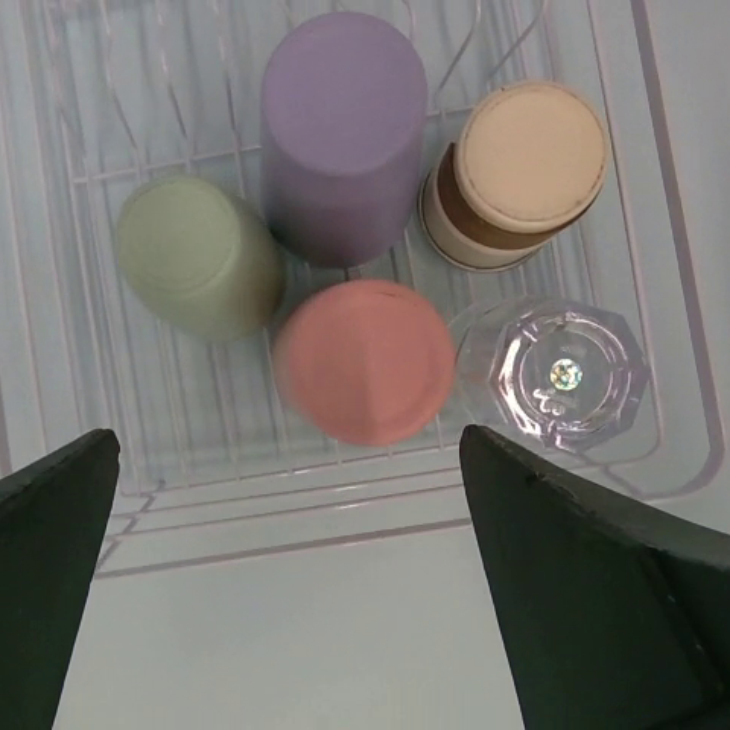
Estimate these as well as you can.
Input: Which side of the image centre is crowded by the tan-topped cup at <523, 171>, left or right?
Output: right
Input: If the pale green cup at <199, 257> were stacked directly on top of the lavender plastic tumbler, which way would the pale green cup at <199, 257> have to shift sideways in the image: left or right?
Output: right
Input: To line the tan-topped cup at <523, 171> up horizontally with the lavender plastic tumbler in the image, which way should it not slide, left or right?
Output: right
Input: To move the pale green cup at <199, 257> closer to the middle of the picture, which way would it have to go, right or left?
Output: right
Input: In top-left-origin pixel coordinates, is the y of the tan-topped cup at <523, 171> minus the y of the salmon-pink cup at <365, 353> positive or negative?
Output: negative
